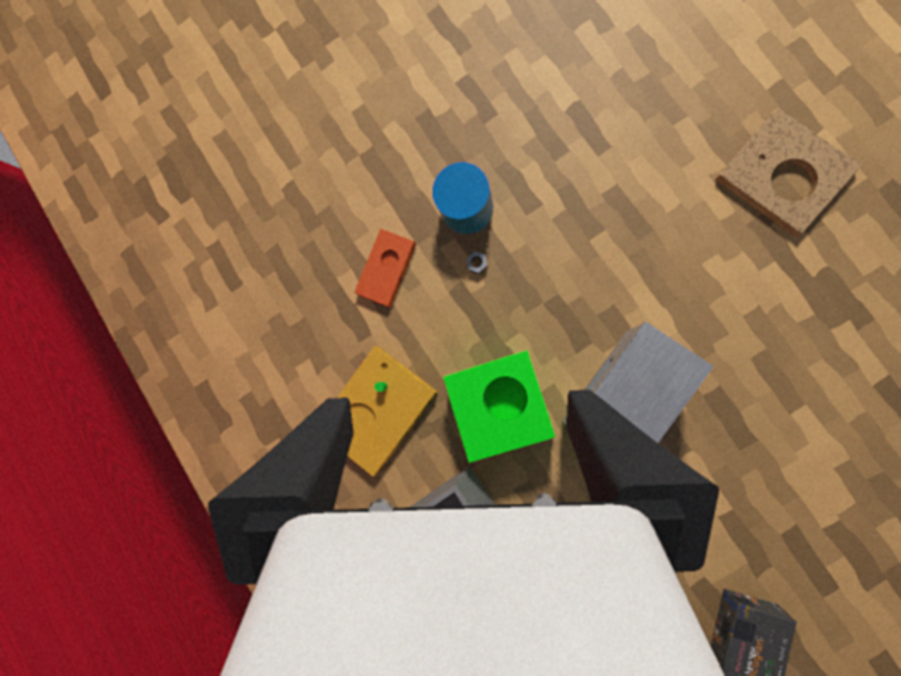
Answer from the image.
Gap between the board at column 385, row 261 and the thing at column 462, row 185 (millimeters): 31
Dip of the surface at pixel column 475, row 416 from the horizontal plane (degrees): 0
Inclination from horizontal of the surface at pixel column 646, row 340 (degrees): 0
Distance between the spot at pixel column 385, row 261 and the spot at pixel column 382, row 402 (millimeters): 123
